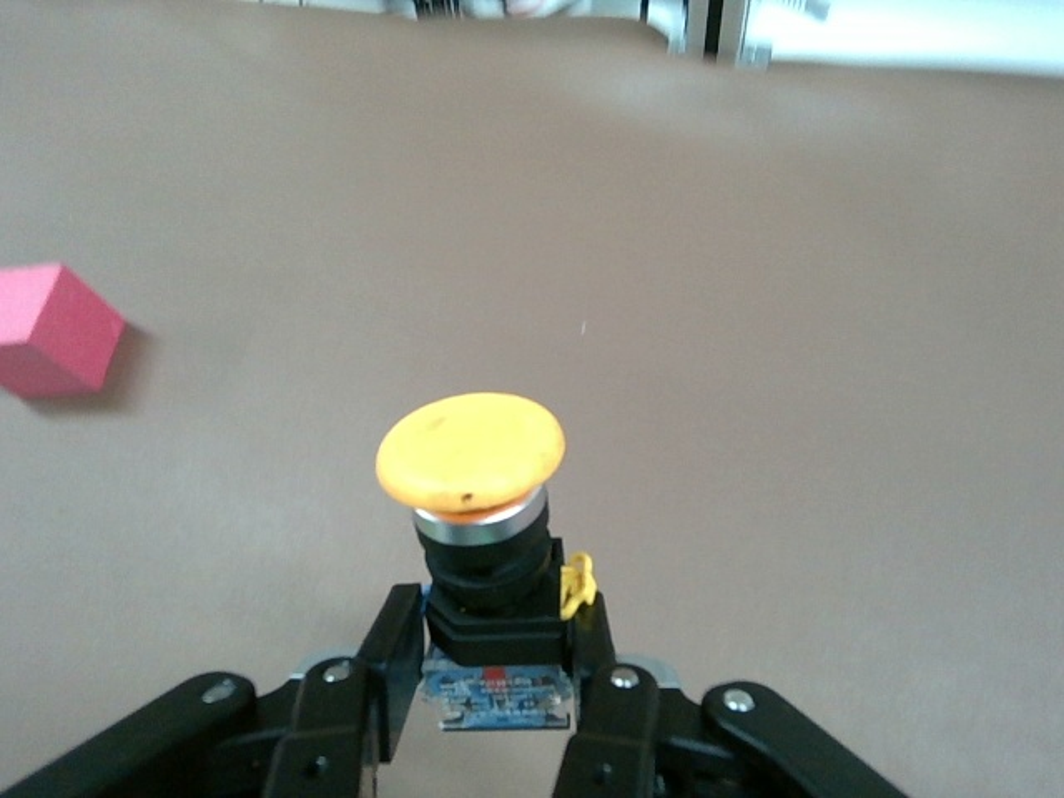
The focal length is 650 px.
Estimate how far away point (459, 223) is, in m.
0.449
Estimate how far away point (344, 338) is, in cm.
41.3
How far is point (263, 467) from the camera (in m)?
0.373
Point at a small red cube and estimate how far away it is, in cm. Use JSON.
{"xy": [60, 333], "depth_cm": 38.7}
